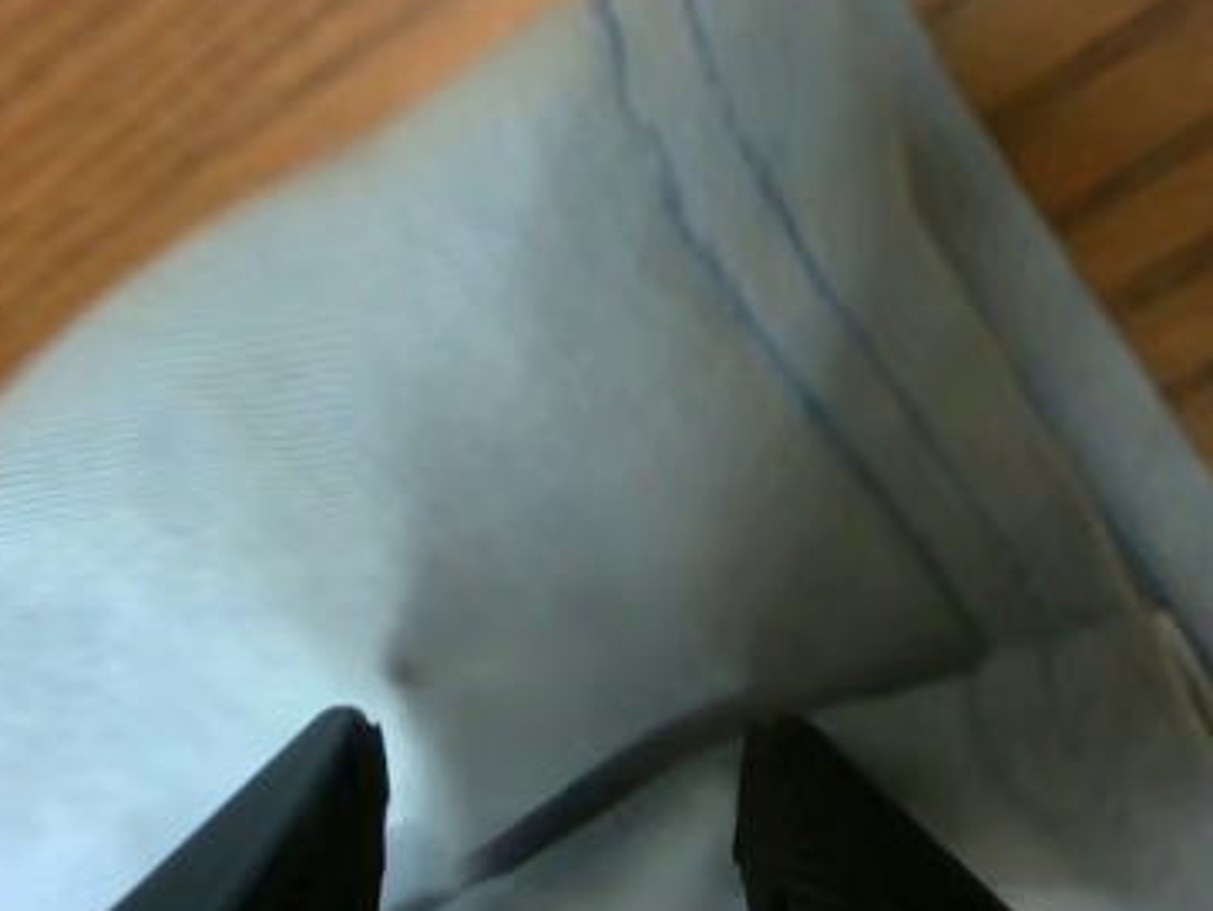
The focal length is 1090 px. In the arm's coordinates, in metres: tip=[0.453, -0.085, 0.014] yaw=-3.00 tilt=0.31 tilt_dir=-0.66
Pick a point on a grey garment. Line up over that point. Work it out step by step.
Grey garment: at (623, 421)
Going straight down, the gripper lands at: (598, 664)
Offset right in the picture ≈ 0.002 m
Offset up in the picture ≈ 0.026 m
Picture right, in the arm's axes = (cos(yaw), sin(yaw)) = (cos(-3.00), sin(-3.00)) = (-0.990, -0.141)
Picture up, in the arm's axes = (-sin(yaw), cos(yaw)) = (0.141, -0.990)
Move = offset right × picture right + offset up × picture up = 0.002 × (-0.990, -0.141) + 0.026 × (0.141, -0.990) = (0.002, -0.026) m
Target = tip + move = (0.453, -0.085) + (0.002, -0.026) = (0.455, -0.111) m
Length of the move = √(0.002² + (-0.026)²) = 0.026 m
Already lined up (within 0.02 m)? 0.026 ≥ 0.02, so no
